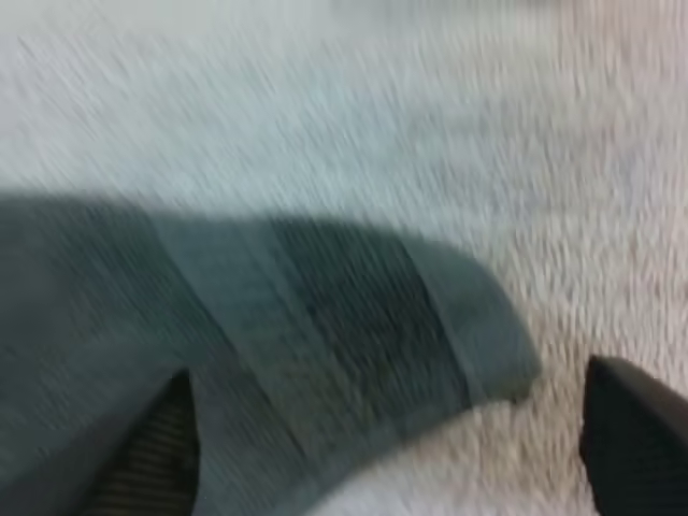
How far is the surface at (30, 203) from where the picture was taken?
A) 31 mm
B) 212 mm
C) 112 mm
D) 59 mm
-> B)
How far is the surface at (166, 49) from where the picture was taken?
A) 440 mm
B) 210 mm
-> B)
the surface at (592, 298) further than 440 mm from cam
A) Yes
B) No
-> B)
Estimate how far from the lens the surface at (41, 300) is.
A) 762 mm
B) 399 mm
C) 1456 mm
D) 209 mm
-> D)
